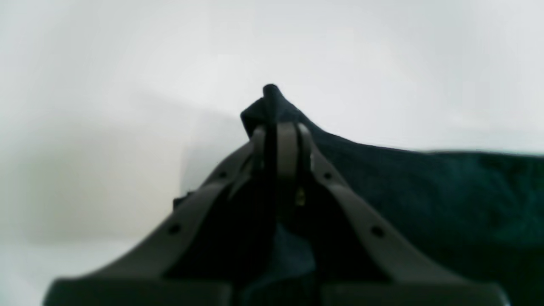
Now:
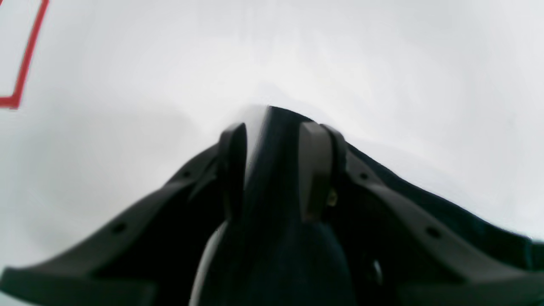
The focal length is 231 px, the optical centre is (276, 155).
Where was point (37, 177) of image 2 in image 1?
[63, 14]
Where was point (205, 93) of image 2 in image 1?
out of view
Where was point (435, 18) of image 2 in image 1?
out of view
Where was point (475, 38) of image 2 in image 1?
out of view
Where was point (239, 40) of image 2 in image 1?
out of view
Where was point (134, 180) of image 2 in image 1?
[161, 20]
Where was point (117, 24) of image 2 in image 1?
out of view
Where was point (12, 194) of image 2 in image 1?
[38, 30]
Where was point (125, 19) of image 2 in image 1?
out of view
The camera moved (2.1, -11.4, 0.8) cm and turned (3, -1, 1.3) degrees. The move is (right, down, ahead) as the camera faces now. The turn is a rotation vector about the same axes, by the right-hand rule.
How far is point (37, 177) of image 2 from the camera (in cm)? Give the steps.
Match in image 1: (63, 14)
Lens distortion: too large to triangulate
Depth ≈ 17.7 cm
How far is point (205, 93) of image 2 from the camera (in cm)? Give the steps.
Match in image 1: out of view, so can't triangulate
Depth ≈ 19.6 cm
